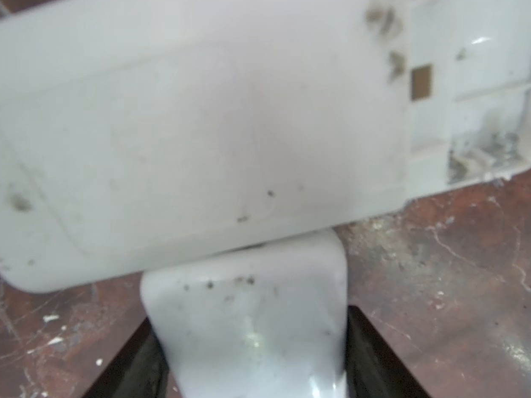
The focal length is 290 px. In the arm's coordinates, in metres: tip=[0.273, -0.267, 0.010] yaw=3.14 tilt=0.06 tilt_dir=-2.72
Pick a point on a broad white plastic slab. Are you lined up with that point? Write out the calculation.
Broad white plastic slab: at (247, 312)
Going straight down, the gripper lands at: (256, 326)
Error right in the image ≈ -0.003 m
Error up in the image ≈ 0.021 m
Image right, in the arm's axes = (cos(yaw), sin(yaw)) = (cos(3.14), sin(3.14)) = (-1.000, 0.002)
Image up, in the arm's axes = (-sin(yaw), cos(yaw)) = (-0.002, -1.000)
Move = error right × image right + error up × image up = -0.003 × (-1.000, 0.002) + 0.021 × (-0.002, -1.000) = (0.003, -0.021) m
New position = tip + move = (0.273, -0.267) + (0.003, -0.021) = (0.276, -0.288) m
Distance to move = √(0.003² + (-0.021)²) = 0.021 m
Lined up (within 0.02 m)? 0.021 ≥ 0.02, so no
